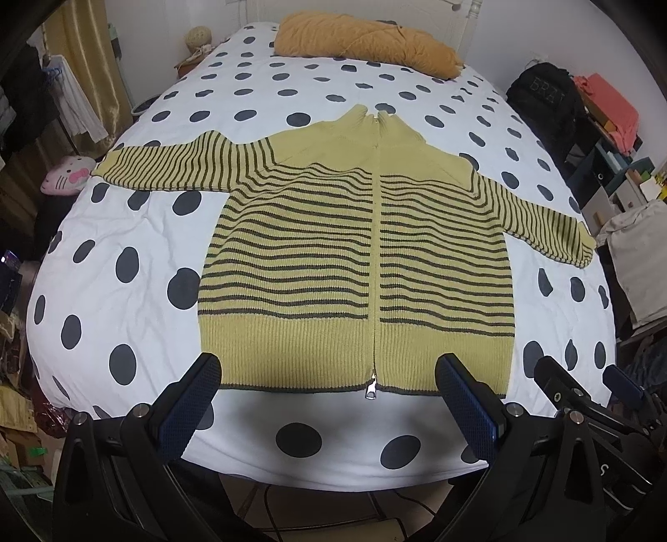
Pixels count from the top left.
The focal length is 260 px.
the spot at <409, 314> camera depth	339 millimeters
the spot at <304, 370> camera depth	299 millimeters
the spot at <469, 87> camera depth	805 millimeters
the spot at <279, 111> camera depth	551 millimeters
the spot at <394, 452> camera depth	283 millimeters
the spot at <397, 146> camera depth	496 millimeters
